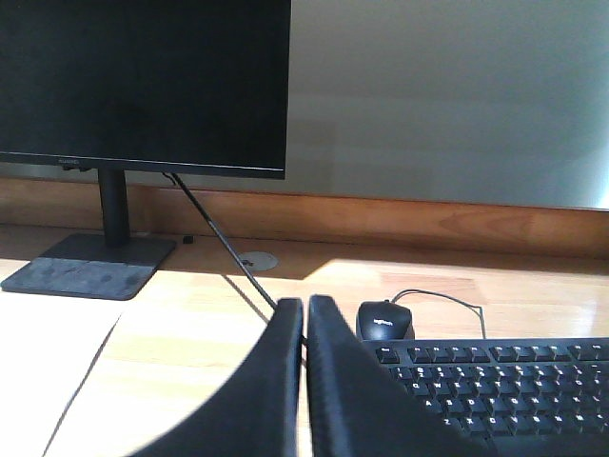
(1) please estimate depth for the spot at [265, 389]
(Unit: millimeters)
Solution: About 75 mm.
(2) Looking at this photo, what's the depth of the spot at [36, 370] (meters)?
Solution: About 0.450 m.
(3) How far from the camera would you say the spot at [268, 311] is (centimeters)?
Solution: About 58.0 cm.
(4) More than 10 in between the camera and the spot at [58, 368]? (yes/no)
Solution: Yes.
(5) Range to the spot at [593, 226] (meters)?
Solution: About 0.757 m.
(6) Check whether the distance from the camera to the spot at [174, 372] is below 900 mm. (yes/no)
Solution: Yes.
